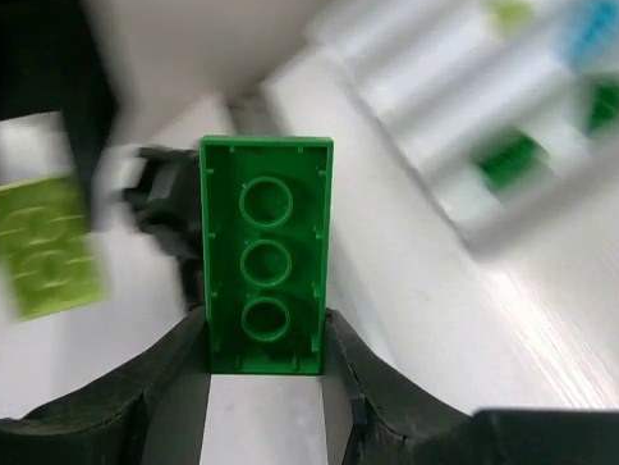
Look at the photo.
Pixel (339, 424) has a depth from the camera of 9.1 cm.
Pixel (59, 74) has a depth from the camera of 19.0 cm.
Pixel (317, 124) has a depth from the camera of 59.2 cm.
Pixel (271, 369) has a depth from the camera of 13.8 cm.
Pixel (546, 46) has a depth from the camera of 47.2 cm.
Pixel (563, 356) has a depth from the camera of 34.4 cm.
